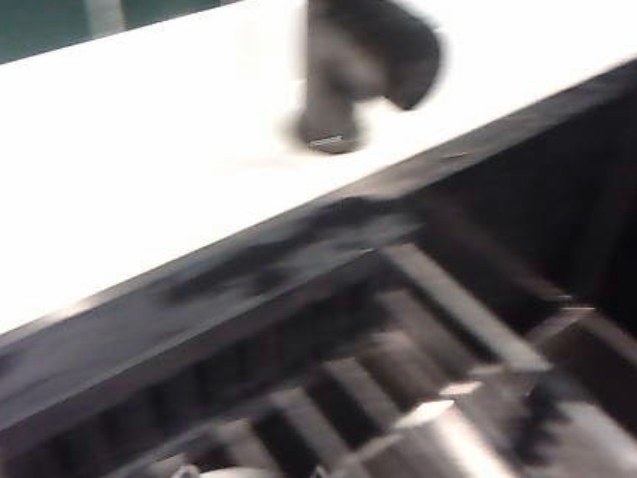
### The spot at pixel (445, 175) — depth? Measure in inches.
13.9 inches

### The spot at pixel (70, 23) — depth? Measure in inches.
13.3 inches

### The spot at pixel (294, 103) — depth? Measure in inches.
16.1 inches

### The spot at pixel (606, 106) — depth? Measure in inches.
16.2 inches

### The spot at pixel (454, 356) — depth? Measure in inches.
12.6 inches

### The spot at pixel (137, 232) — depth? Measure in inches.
12.7 inches

